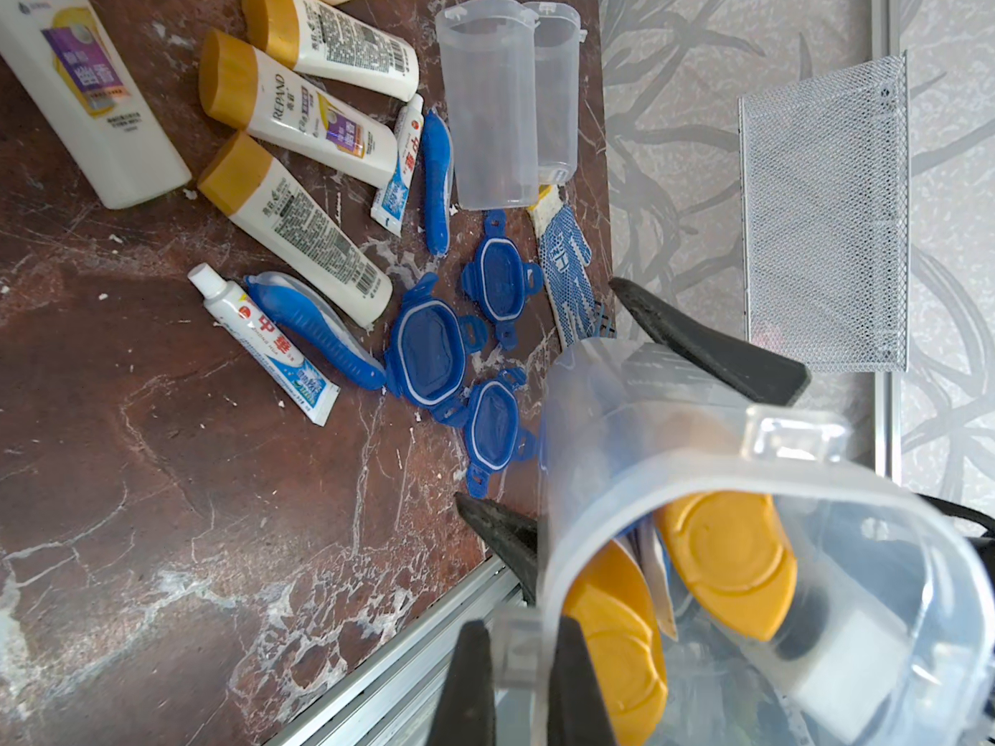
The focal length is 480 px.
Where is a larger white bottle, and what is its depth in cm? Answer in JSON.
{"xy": [57, 69], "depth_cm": 18.6}
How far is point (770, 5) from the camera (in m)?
0.71
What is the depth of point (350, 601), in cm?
33.2
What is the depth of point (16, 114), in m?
0.19
